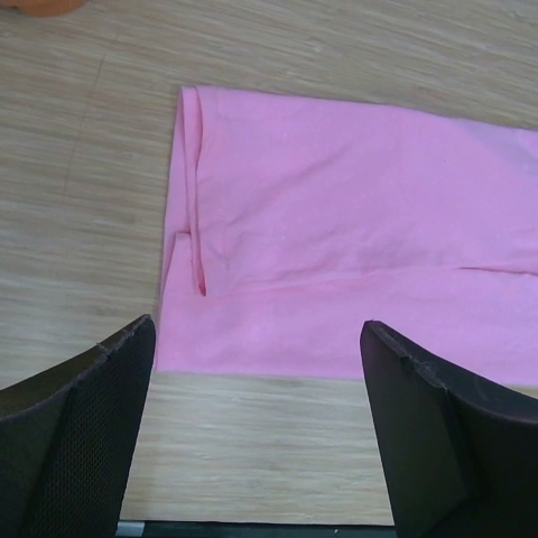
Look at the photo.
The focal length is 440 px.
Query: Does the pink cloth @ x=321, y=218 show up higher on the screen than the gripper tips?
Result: yes
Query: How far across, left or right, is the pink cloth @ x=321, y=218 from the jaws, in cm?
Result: right: 4.4
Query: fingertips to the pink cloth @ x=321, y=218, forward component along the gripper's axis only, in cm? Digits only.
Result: 17.3
